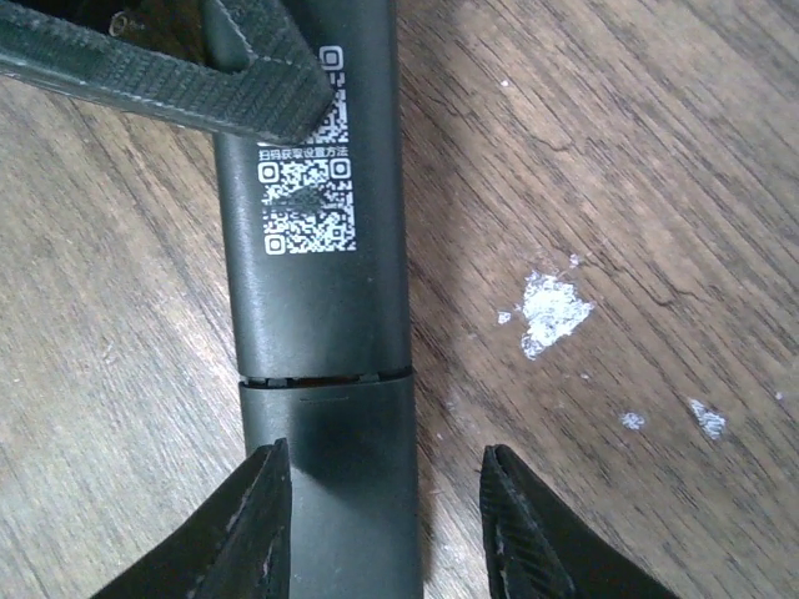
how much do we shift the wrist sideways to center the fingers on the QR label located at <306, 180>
0.8 inches left
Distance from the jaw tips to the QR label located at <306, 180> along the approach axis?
around 1.0 inches
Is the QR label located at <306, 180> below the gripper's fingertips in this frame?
no
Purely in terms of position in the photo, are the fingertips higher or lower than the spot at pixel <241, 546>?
higher
